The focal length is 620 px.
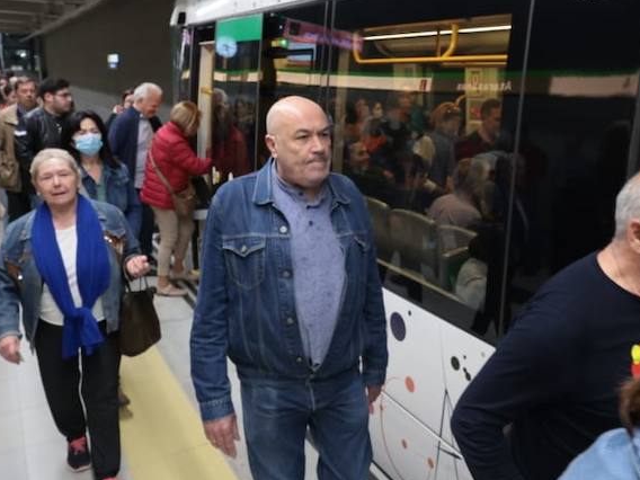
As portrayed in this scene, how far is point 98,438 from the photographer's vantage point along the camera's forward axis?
297 cm

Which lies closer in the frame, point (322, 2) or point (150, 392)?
point (322, 2)

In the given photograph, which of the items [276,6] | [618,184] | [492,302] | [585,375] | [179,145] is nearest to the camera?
[585,375]

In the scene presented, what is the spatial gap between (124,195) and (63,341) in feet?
7.77

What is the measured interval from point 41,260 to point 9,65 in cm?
4854

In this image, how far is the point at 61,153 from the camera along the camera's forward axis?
2.66 metres

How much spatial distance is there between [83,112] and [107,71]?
13.2 m

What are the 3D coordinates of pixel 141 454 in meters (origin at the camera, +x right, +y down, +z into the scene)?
(-0.91, 1.11, 3.50)

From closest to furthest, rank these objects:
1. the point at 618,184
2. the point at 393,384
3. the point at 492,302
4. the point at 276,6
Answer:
the point at 618,184 < the point at 492,302 < the point at 393,384 < the point at 276,6

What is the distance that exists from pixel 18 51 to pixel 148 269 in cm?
4855

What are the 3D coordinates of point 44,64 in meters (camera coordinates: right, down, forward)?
(-13.14, -8.68, 30.92)

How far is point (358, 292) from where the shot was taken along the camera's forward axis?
6.86 ft

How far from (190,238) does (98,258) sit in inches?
120

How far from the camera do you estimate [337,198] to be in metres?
2.05

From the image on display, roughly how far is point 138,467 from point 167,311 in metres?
2.12

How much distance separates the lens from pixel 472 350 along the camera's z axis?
7.42ft

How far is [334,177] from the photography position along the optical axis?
208 centimetres

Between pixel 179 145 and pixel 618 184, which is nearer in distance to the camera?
pixel 618 184

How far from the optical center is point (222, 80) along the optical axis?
16.1 feet

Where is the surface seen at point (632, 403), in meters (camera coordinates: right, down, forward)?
(0.42, 0.21, 0.80)

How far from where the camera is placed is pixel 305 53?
342 centimetres

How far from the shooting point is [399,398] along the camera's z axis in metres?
2.80

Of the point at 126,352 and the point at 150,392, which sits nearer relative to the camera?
the point at 126,352
